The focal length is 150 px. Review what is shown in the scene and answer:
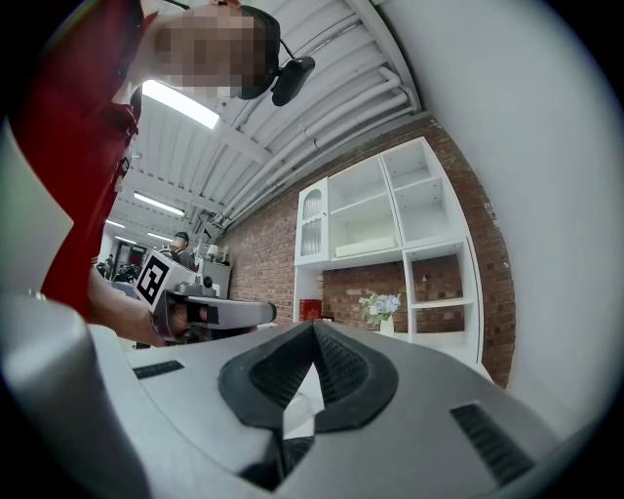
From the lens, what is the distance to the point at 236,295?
7.639 ft

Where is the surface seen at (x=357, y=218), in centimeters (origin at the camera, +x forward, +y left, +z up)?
(99.7, -31.1, 20.2)

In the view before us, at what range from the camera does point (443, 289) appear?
659 millimetres

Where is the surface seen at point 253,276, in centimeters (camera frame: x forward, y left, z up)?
(206.4, 86.9, -42.4)

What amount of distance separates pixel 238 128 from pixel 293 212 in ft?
4.644

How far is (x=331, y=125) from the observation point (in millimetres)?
1260

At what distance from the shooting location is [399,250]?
638 mm

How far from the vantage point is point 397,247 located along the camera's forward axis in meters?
0.634

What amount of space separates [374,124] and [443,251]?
51.73 inches

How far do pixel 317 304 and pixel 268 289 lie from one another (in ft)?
3.023

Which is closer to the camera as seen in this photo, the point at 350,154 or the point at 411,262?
the point at 411,262

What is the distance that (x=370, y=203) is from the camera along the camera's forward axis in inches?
32.41

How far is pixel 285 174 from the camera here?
1.913m

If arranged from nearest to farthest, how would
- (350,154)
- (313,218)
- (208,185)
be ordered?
(313,218), (350,154), (208,185)

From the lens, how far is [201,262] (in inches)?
89.62

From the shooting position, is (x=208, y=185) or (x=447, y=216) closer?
(x=447, y=216)

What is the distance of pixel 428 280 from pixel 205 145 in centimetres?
308.4

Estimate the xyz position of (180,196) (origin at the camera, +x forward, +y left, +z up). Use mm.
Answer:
(2553, 2967, 1152)

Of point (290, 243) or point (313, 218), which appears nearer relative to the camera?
point (313, 218)

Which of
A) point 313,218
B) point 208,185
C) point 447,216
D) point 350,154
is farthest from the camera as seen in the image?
point 208,185

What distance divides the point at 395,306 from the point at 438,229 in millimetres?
518

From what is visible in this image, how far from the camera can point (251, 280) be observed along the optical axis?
6.889 feet

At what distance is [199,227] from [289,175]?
11.316 ft
